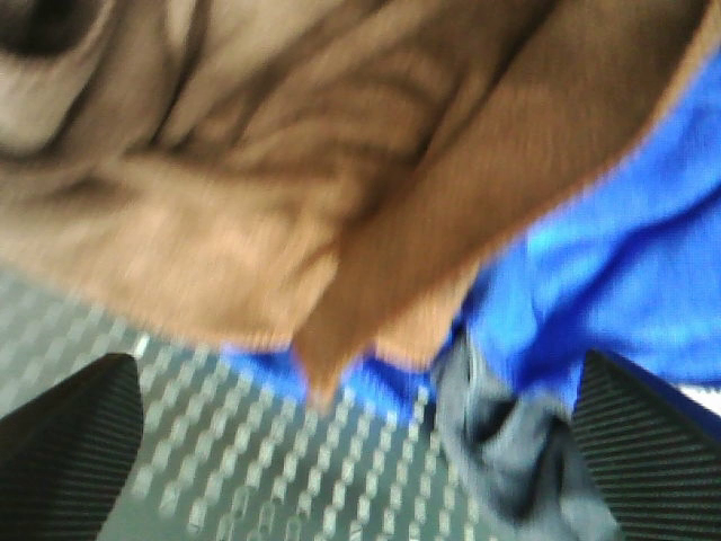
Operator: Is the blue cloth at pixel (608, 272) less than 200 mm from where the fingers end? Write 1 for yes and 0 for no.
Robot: 1
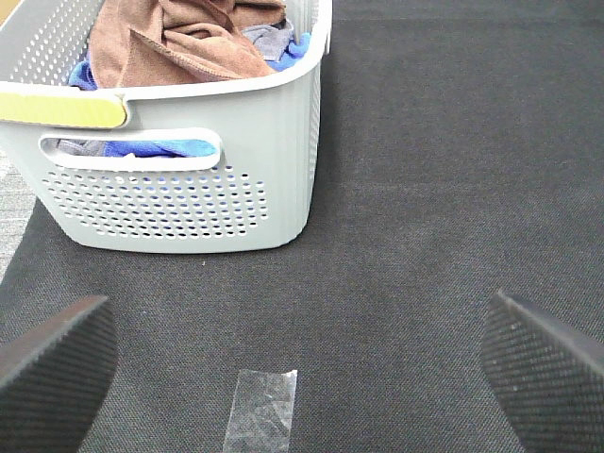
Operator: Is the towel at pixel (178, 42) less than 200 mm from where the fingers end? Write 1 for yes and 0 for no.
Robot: 0
